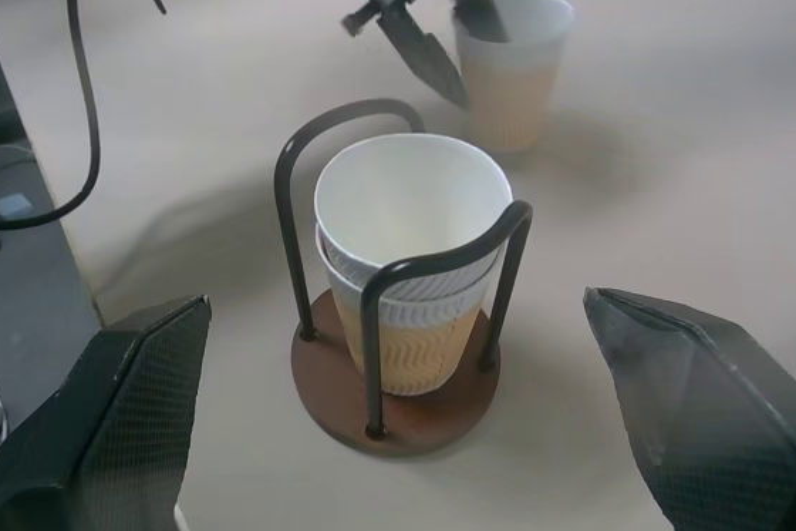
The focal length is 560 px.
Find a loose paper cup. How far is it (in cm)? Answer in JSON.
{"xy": [519, 61], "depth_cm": 32.5}
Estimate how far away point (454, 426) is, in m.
0.259
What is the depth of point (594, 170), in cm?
37.7
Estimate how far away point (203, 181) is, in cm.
38.6
